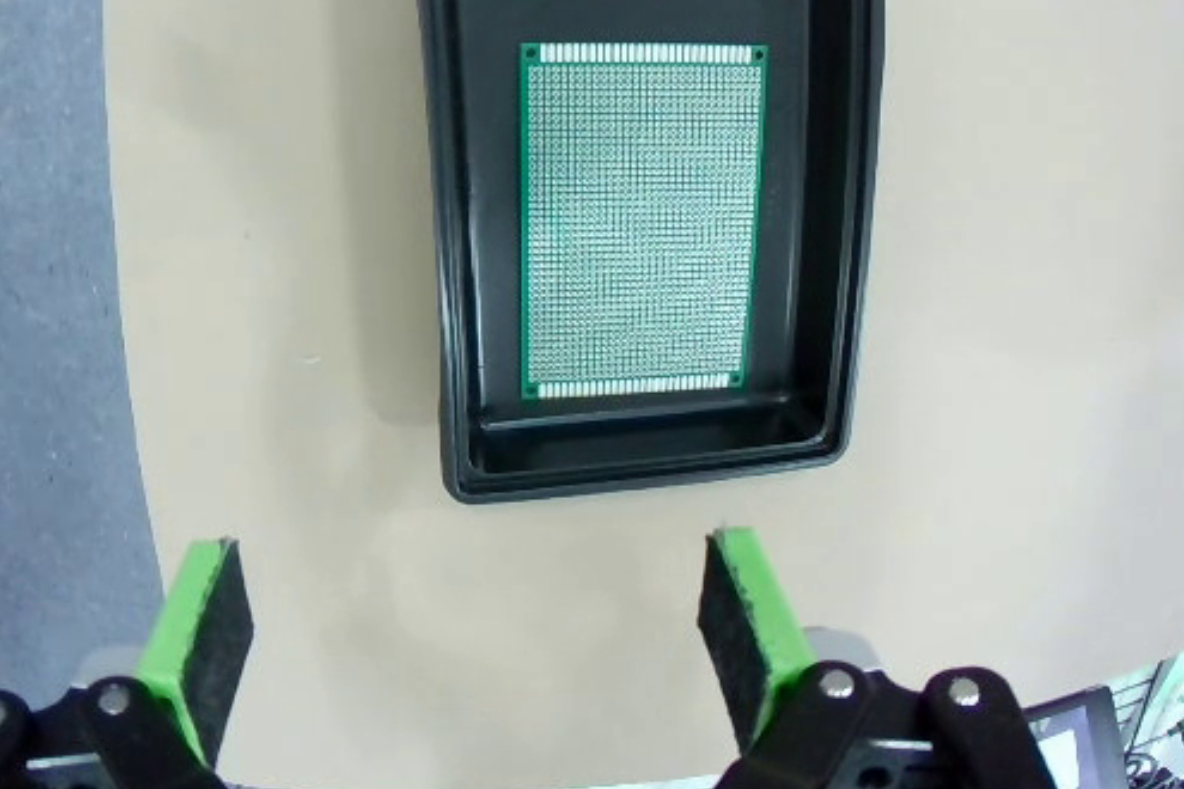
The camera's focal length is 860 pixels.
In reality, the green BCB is 3.1 inches wide.
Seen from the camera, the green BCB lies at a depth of 10.8 inches.
